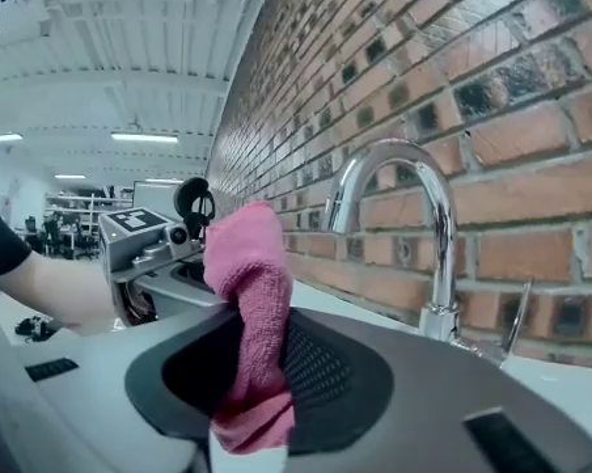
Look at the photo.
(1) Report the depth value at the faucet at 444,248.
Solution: roughly 17.3 cm
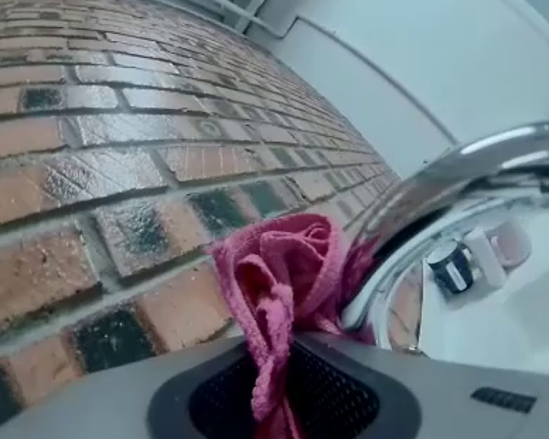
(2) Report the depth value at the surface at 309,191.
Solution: roughly 32.2 cm
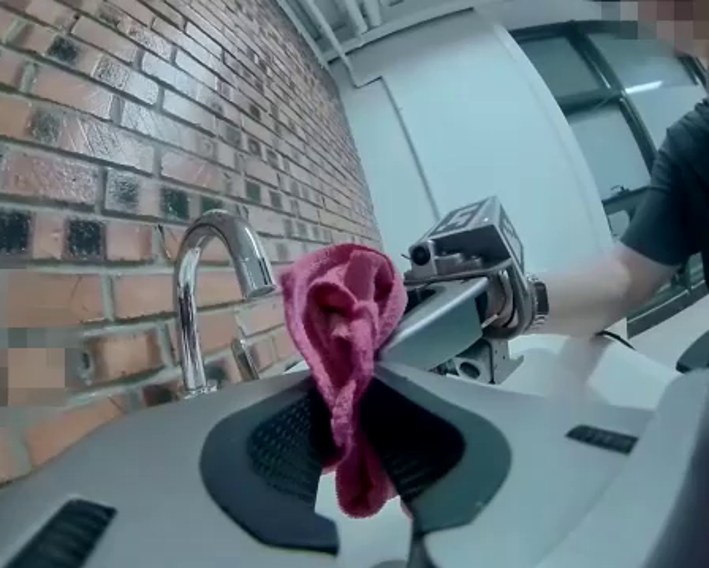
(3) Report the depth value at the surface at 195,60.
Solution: roughly 28.7 cm
